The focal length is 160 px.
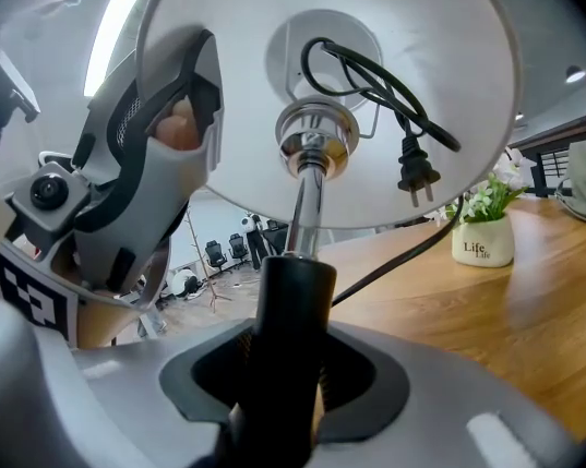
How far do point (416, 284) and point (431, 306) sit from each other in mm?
69

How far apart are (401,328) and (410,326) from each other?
0.013 meters

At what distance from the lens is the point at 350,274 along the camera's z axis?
15.24 inches

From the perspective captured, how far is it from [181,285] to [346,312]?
3.986 meters

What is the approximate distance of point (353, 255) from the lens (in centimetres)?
52.2

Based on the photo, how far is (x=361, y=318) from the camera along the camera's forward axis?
0.219 m

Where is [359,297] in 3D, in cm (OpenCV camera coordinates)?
(12.0, 11.3, 27.5)

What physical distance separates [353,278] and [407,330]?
0.649 feet

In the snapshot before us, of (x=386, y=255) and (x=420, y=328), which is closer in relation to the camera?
(x=420, y=328)

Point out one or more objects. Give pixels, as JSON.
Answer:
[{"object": "shade", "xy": [416, 92]}]

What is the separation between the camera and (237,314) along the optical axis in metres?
1.930

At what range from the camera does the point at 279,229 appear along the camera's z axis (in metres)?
2.149

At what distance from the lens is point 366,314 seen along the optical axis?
222mm

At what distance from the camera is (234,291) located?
283.0cm

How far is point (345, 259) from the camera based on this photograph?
521 millimetres

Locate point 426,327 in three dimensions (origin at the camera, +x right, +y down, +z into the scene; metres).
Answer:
(0.159, 0.110, 0.150)

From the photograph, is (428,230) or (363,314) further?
(428,230)
